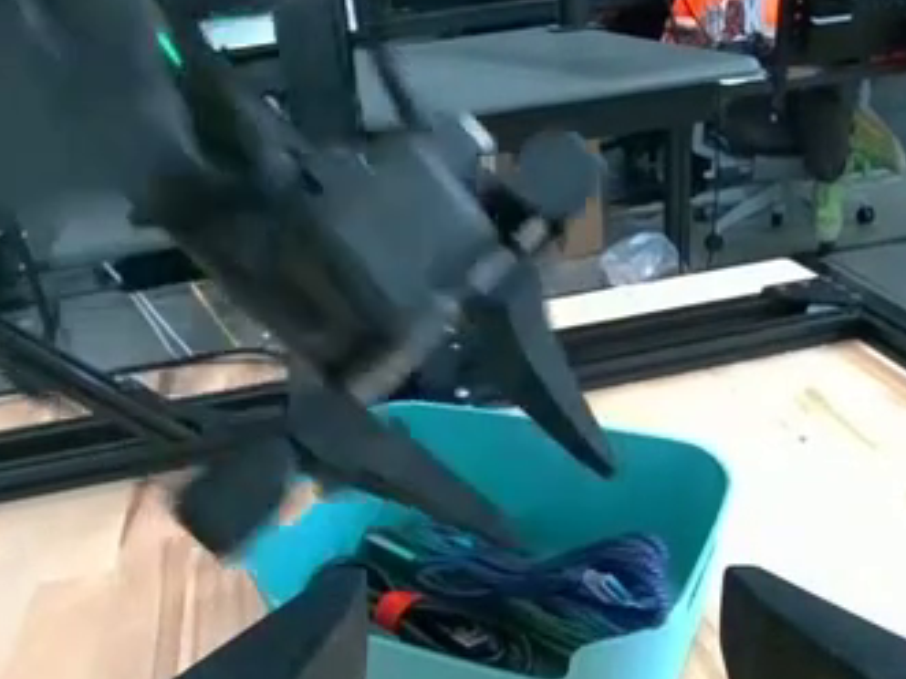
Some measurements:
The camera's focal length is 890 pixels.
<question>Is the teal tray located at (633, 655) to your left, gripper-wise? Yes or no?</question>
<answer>No.</answer>
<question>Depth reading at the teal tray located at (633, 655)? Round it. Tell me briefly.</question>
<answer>About 13 inches.</answer>
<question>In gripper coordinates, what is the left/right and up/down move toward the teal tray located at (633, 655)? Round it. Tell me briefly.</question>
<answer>Move 2 inches right and 5 inches down.</answer>
